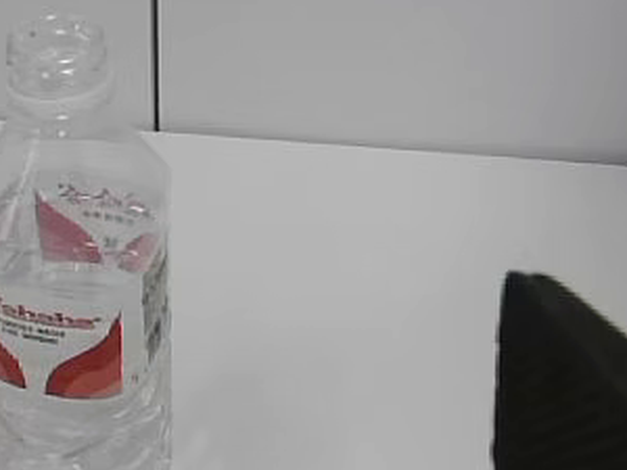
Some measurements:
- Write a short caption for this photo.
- Open plastic bottle on a white surface
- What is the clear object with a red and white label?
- It is a transparent plastic water bottle without a cap.
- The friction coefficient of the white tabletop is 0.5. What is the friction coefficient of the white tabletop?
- The white tabletop's friction coefficient is 0.5.
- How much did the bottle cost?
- Can't tell from the photo.
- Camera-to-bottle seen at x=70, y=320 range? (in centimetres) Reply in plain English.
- Roughly 31.0 cm.
